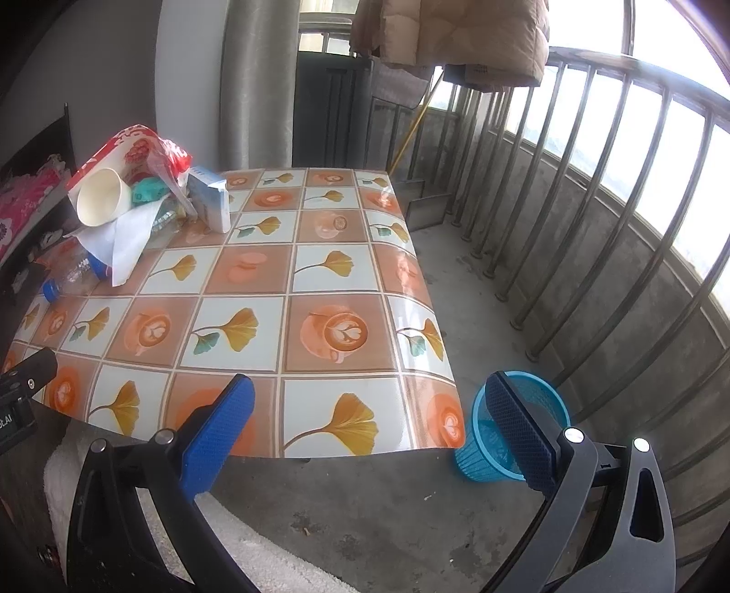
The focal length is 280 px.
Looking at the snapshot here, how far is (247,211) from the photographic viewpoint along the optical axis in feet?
1.372

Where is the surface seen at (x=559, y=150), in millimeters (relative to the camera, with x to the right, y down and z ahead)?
(708, -563, 739)

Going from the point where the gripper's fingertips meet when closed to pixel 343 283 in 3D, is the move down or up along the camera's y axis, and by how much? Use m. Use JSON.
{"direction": "up", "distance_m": 0.058}

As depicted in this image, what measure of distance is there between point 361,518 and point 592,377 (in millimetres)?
856

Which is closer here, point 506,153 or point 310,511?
point 310,511

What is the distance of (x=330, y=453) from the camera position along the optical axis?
0.170m

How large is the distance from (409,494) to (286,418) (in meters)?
0.546

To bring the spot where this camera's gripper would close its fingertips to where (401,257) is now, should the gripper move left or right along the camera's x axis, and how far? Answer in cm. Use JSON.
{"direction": "right", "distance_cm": 4.4}

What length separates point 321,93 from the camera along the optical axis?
81.6cm

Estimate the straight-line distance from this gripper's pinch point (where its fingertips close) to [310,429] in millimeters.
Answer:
85

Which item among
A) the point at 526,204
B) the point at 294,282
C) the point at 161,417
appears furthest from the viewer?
the point at 526,204

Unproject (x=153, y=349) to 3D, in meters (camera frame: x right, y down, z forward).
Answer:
(-0.204, 0.044, 0.209)

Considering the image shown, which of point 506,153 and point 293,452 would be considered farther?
point 506,153

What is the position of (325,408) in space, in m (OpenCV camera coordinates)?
(-0.031, 0.077, 0.195)

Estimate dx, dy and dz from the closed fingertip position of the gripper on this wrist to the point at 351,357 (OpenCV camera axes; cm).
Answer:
(-1.4, 0.9, 10.4)

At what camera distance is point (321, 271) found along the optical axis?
0.317 meters

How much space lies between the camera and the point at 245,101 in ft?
2.323

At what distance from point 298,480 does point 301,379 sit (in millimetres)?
487

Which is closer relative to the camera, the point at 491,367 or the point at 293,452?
the point at 293,452

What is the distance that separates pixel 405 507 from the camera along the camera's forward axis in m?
0.524

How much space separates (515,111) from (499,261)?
2.428 ft

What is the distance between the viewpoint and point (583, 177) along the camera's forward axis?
2.298ft

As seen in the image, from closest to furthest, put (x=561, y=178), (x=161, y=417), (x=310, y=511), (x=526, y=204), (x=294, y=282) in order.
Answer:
(x=161, y=417) → (x=294, y=282) → (x=310, y=511) → (x=561, y=178) → (x=526, y=204)

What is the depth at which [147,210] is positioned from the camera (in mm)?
267

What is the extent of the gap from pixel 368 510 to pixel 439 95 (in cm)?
200.8

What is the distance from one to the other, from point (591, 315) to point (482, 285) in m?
0.539

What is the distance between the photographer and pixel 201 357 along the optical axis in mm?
212
